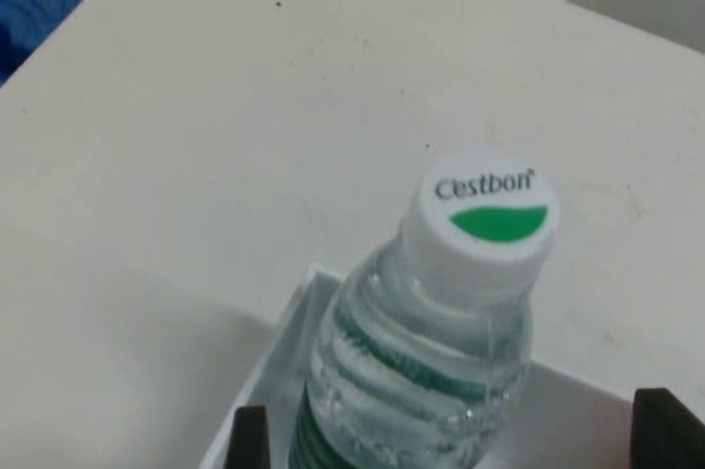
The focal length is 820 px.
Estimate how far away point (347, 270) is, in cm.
39.2
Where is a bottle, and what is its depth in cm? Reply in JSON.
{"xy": [419, 382], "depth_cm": 20.3}
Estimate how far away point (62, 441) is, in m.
0.333
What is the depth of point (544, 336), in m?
0.385
